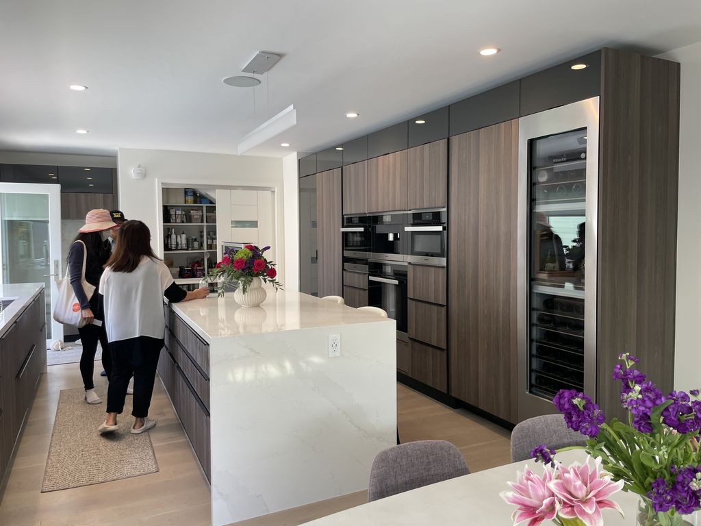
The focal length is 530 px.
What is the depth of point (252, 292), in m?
3.31
